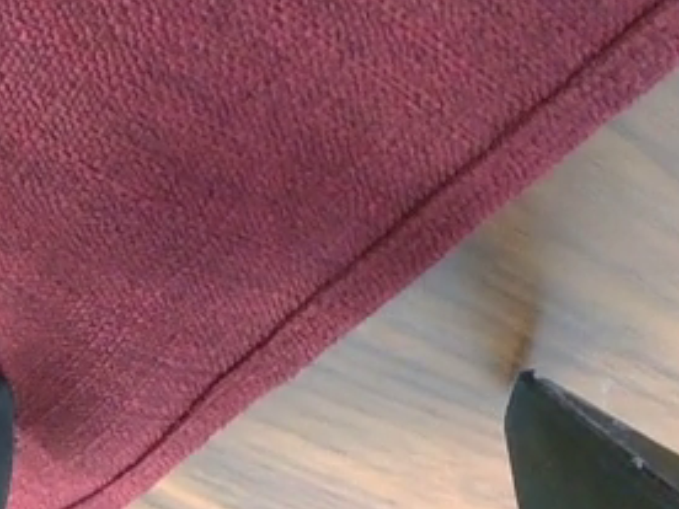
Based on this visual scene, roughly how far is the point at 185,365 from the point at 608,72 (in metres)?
0.07

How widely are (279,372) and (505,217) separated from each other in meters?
0.04

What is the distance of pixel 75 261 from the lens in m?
0.13

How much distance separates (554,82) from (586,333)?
0.162ft

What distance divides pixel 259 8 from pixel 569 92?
3.8 cm

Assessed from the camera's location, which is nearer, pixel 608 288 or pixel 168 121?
pixel 168 121

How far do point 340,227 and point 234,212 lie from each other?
0.047 feet

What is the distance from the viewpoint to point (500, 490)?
0.18m

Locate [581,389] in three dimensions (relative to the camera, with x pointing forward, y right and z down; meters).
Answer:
(0.162, 0.040, 0.022)

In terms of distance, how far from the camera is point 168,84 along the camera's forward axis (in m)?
0.11

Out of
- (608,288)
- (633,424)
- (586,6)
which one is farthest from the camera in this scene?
(633,424)

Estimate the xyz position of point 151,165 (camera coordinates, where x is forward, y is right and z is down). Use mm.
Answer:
(119, -23, -11)

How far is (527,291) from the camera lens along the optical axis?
14.3 cm

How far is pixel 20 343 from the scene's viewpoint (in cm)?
14.1

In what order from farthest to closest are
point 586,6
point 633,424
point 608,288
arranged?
1. point 633,424
2. point 608,288
3. point 586,6

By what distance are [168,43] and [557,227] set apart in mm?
59

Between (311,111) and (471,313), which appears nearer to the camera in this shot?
(311,111)

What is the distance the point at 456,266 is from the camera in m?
0.14

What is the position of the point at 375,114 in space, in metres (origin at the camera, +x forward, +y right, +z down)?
(0.117, 0.004, -0.017)

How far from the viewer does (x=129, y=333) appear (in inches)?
5.57

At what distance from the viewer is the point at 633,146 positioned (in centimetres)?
12.5

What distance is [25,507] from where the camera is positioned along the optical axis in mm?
173
